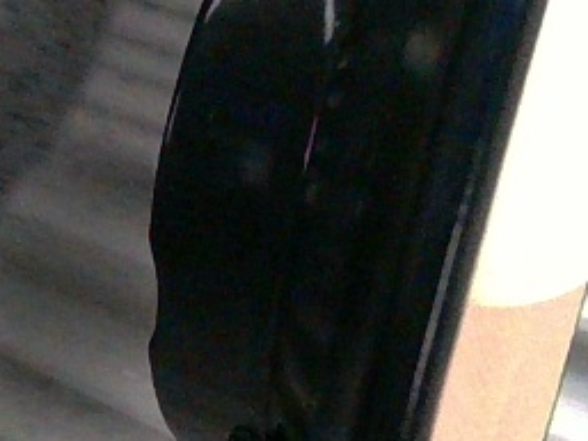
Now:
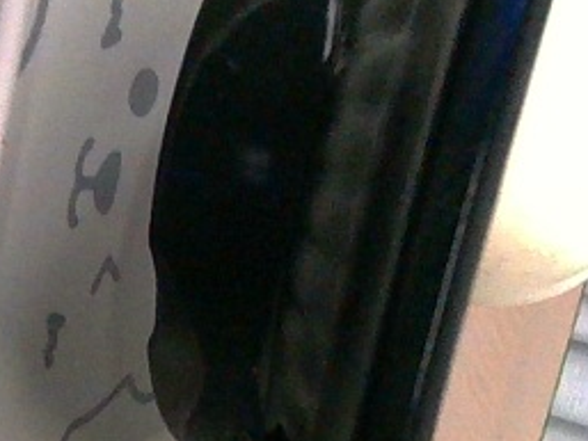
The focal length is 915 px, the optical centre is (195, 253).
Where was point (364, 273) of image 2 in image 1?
on the gripper
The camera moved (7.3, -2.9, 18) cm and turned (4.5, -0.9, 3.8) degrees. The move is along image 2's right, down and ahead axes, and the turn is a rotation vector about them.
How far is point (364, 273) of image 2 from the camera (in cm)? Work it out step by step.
In image 1: it moves with the camera, so can't triangulate
Depth ≈ 6.7 cm
